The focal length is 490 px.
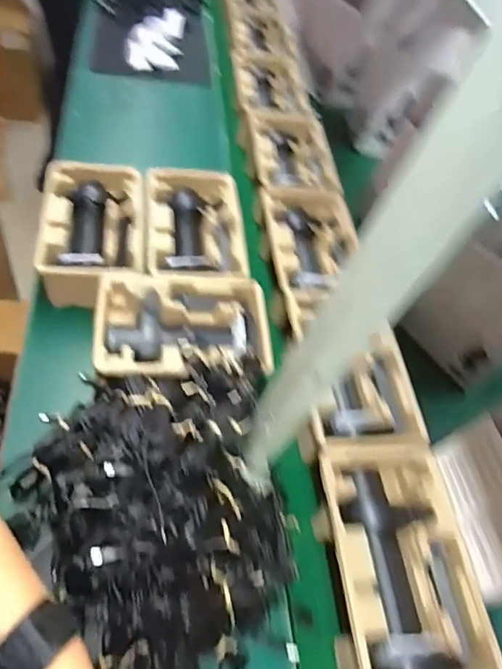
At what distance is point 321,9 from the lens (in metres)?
1.279

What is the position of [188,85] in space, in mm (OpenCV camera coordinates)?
(-154, -614, 1137)

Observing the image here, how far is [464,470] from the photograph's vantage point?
617mm

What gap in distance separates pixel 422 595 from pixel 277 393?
10.43 inches

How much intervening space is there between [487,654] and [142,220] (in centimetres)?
65.7

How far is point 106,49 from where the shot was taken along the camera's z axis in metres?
1.076

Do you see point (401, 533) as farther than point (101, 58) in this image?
No

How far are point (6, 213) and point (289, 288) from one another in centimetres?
148.0

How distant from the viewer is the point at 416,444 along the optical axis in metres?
0.654

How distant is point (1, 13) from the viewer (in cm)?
185.0

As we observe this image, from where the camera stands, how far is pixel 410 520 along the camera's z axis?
61.3 centimetres

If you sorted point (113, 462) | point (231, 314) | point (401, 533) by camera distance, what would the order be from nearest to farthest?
point (113, 462) < point (401, 533) < point (231, 314)

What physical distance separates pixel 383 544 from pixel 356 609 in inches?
3.18

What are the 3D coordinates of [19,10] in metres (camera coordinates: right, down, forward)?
(-0.943, -1.323, 1.783)

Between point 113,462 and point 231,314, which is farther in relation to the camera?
point 231,314

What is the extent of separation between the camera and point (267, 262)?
2.796 ft

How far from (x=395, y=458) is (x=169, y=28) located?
114.1cm

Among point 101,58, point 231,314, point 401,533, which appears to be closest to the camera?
point 401,533

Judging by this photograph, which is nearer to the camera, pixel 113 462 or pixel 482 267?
pixel 113 462

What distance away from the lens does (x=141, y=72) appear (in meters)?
1.109

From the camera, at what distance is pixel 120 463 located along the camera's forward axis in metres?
0.548

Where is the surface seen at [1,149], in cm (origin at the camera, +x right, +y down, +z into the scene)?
(-90.2, -66.9, 163.4)

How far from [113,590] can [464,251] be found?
59.6 centimetres
